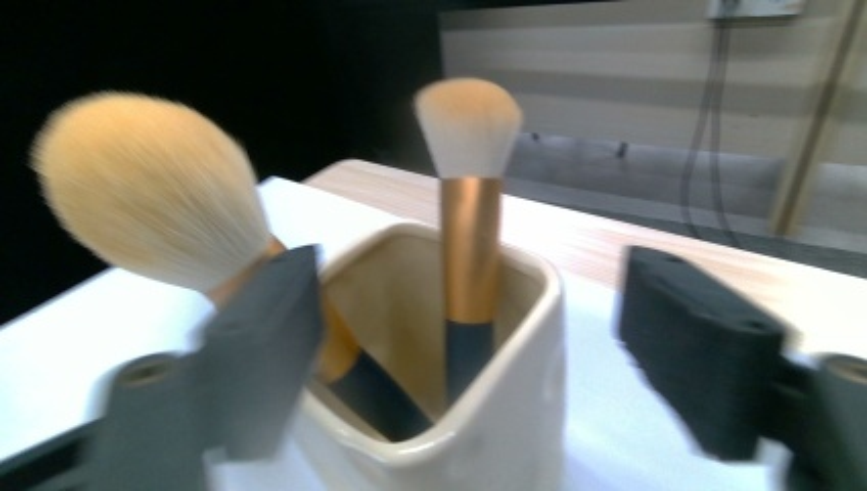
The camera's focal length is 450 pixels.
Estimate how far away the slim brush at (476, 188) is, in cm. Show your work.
Physical size ≈ 8.0 cm
Edges: (464, 78), (492, 332)
Size in pixels = √((492 - 464)² + (332 - 78)²) = 256 px
Distance from the camera = focal length × physical size / size in pixels = 450 × 8.0 / 256 = 14.1 cm
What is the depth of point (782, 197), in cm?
118.3
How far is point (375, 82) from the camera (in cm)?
112.0
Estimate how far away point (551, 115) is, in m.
1.43
